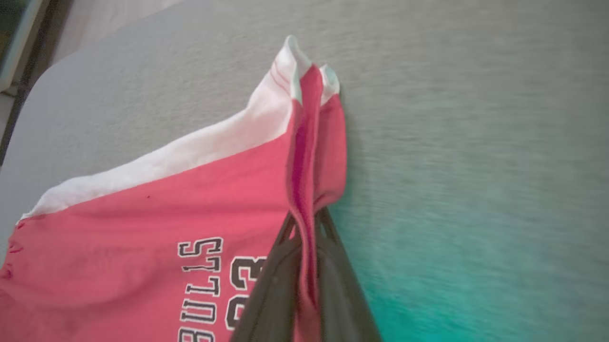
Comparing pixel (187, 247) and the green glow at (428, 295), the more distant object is pixel (187, 247).
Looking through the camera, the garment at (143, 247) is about 131 mm away.
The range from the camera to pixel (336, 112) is 112 mm.
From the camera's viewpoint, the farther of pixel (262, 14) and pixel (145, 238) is pixel (262, 14).
